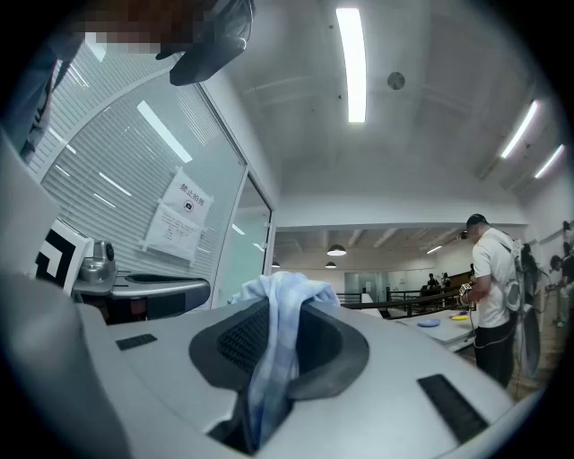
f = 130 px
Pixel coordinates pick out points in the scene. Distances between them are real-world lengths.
- the spot at pixel (198, 294)–the spot at pixel (372, 260) distance: 7.01 m
- the spot at pixel (400, 168) depth from viewpoint: 1.99 m
- the spot at pixel (259, 157) z-depth: 1.74 m
- farther from viewpoint the spot at pixel (372, 260) vs the spot at pixel (198, 294): the spot at pixel (372, 260)
- depth gap the spot at pixel (398, 152) vs the spot at pixel (390, 131): 0.32 m
- point-to-point distance the spot at pixel (390, 131)–the spot at pixel (259, 157): 2.30 m
- the spot at pixel (400, 168) to the spot at pixel (398, 152) straight line: 0.38 m
- the spot at pixel (229, 110) depth (from camera): 1.07 m
